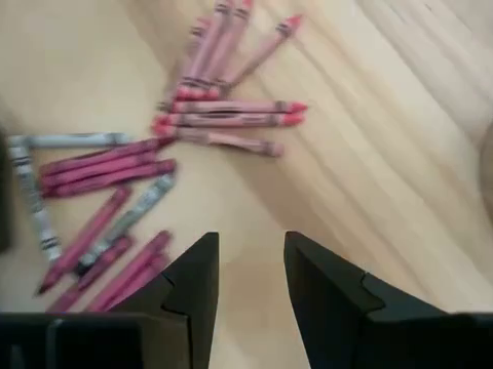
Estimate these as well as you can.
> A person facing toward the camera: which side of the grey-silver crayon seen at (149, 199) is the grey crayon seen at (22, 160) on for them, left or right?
Right
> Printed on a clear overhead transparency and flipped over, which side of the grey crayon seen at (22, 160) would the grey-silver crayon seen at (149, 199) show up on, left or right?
Left
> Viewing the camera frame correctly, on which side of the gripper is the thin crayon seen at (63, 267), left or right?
Left
